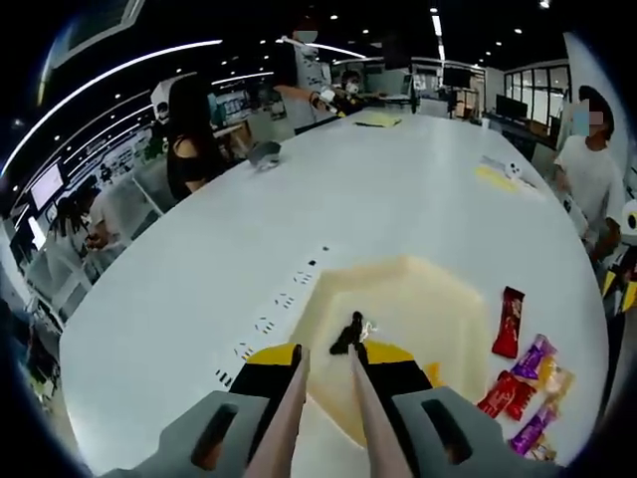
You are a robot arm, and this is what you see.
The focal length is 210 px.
In camera coordinates, the surface at (456, 314) has a depth of 7.8 inches.
In camera coordinates, the surface at (335, 178) has a depth of 20.0 inches.
In camera coordinates, the surface at (412, 351) has a depth of 7.2 inches.
In camera coordinates, the surface at (446, 172) has a depth of 18.8 inches.
In camera coordinates, the surface at (452, 166) has a depth of 20.0 inches.
In camera coordinates, the surface at (449, 265) has a depth of 10.3 inches.
